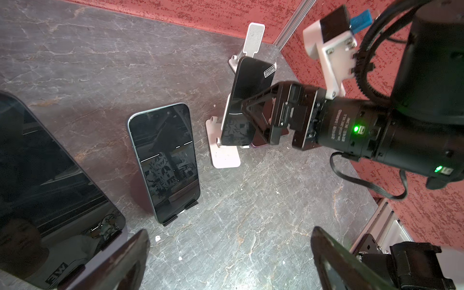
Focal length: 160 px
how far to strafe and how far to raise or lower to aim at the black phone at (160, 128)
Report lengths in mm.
left by 77, up by 20
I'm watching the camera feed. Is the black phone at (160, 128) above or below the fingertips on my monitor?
above
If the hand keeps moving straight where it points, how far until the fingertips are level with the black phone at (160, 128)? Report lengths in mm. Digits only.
106
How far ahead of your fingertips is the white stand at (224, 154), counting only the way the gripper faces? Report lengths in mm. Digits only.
242
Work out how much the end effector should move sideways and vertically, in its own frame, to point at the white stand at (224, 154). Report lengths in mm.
left by 11, down by 91
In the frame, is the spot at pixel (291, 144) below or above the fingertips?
above
